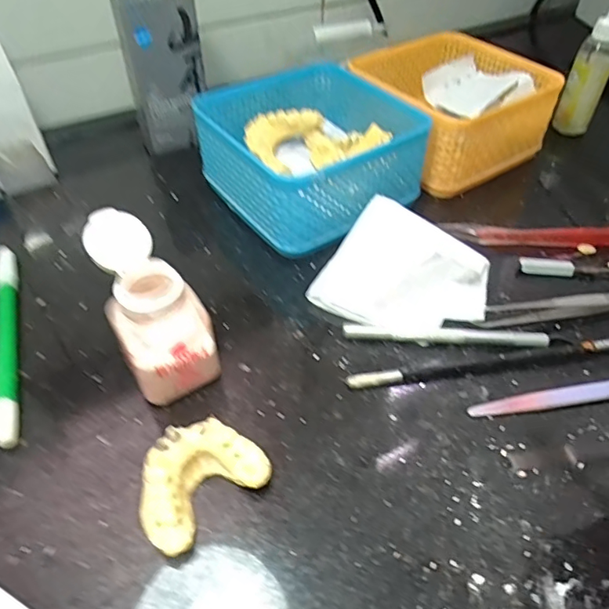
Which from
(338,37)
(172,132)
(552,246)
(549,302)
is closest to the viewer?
(549,302)

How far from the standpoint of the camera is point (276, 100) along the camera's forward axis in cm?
40.7

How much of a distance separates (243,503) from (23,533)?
9.4 centimetres

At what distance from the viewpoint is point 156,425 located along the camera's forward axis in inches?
10.28

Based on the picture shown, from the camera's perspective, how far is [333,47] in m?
0.497

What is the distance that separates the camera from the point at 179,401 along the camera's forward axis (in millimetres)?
271

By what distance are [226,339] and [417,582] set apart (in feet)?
0.510

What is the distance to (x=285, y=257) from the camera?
0.346 meters

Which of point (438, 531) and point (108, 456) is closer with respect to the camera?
point (438, 531)

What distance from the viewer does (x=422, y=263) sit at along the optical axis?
1.091ft

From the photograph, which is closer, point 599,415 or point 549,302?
point 599,415

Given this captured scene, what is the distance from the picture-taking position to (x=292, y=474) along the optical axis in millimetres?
244

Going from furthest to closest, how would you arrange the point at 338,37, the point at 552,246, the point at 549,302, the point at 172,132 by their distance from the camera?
the point at 338,37 > the point at 172,132 > the point at 552,246 > the point at 549,302

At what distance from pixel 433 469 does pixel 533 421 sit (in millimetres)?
61

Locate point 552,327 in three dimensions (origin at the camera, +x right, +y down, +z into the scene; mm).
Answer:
(150, 14, 305)

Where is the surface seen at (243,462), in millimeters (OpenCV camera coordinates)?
(-27, 70, 231)

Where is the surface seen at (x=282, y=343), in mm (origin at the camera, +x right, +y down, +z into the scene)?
(-12, 22, 296)

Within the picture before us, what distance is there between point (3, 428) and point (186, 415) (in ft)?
0.281

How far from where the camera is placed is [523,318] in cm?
30.5

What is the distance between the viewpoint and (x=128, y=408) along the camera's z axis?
26.8cm

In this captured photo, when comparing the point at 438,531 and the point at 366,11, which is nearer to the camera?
the point at 438,531

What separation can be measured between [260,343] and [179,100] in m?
0.236

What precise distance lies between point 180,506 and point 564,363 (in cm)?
21.4
